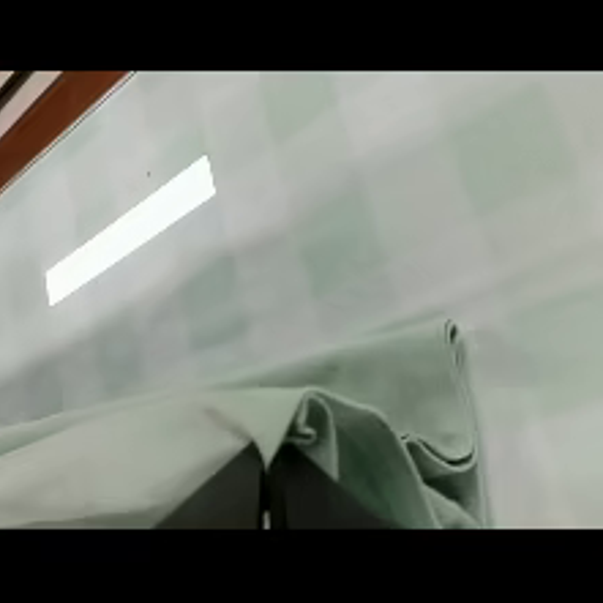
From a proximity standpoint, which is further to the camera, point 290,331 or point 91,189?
point 91,189

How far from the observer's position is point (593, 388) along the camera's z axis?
0.215 metres

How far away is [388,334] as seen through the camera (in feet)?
0.847

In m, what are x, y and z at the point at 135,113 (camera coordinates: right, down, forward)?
(-0.099, -0.112, 0.373)

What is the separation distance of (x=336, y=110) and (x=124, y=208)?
14.7cm

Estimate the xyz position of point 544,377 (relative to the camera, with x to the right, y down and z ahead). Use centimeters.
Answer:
(8.5, 2.7, 22.4)

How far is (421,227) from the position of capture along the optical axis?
0.260 m

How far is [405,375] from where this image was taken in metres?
0.249

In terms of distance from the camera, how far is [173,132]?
0.352m

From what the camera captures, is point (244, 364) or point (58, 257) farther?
point (58, 257)

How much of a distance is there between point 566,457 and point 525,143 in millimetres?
115

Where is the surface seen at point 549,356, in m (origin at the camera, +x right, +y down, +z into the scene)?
(0.087, 0.019, 0.224)

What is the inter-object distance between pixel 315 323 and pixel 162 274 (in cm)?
10.6

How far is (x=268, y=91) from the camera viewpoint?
0.315 m

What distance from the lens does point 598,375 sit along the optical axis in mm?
215

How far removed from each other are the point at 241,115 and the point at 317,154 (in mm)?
55

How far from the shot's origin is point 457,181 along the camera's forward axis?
25.5 cm

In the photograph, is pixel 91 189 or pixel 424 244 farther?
pixel 91 189

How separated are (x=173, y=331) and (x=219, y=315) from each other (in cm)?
3.4

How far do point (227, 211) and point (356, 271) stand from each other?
84 millimetres

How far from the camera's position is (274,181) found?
0.307 meters
